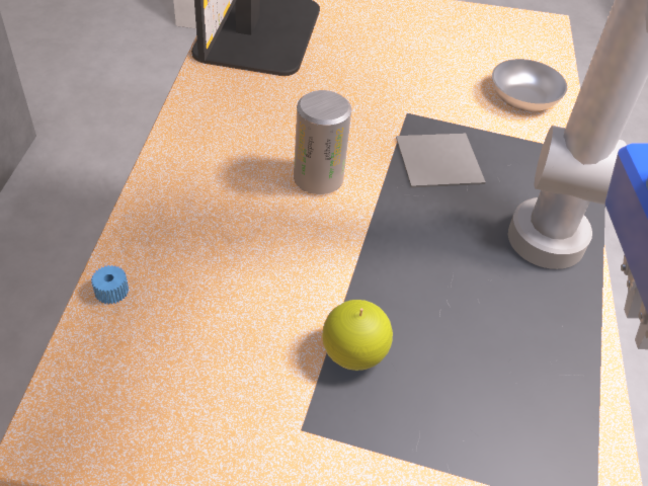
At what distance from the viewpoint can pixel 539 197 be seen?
865 mm

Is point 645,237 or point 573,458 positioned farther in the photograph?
point 573,458

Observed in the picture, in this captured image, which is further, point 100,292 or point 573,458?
point 100,292

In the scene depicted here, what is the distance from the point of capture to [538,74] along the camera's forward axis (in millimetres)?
1127

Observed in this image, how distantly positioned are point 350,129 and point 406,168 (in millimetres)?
110

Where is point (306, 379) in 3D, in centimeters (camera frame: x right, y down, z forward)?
(-1.8, 14.2, 76.0)

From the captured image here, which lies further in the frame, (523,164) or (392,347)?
(523,164)

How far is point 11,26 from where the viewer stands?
2501mm

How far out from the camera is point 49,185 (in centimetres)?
200.4

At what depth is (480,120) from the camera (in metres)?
1.07

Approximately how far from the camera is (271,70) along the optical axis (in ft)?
3.63

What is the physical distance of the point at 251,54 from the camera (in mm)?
1129

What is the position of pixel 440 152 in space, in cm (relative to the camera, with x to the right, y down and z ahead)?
(16.2, -12.5, 101.1)

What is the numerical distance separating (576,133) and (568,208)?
0.10 metres

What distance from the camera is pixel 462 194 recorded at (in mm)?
962

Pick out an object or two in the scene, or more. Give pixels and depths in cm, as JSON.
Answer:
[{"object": "bowl", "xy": [529, 84], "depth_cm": 113.0}, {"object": "gear", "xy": [109, 285], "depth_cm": 79.6}, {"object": "tile", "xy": [439, 160], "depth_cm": 100.0}, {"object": "can", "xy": [321, 142], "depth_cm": 87.4}]

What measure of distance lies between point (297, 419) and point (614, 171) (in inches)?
16.42

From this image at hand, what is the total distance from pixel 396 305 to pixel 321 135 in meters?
0.22
